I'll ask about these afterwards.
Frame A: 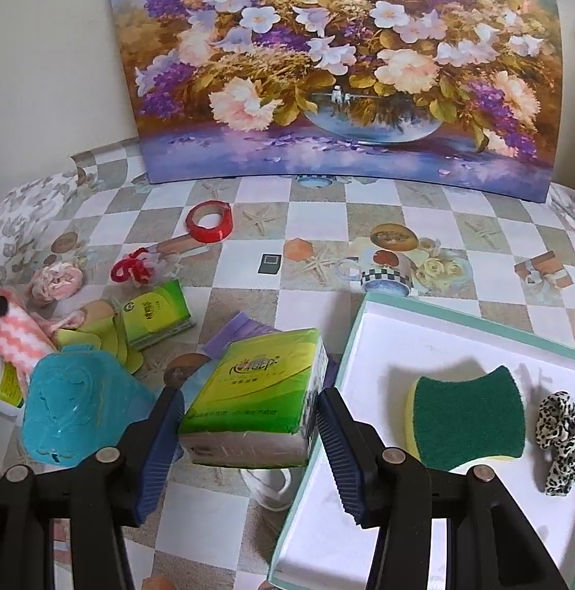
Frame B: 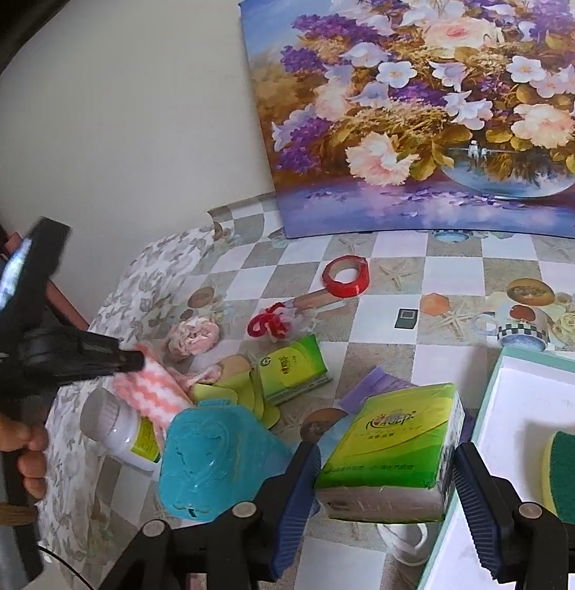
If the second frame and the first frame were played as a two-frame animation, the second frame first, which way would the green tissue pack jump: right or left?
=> left
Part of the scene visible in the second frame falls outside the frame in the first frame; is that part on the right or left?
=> left
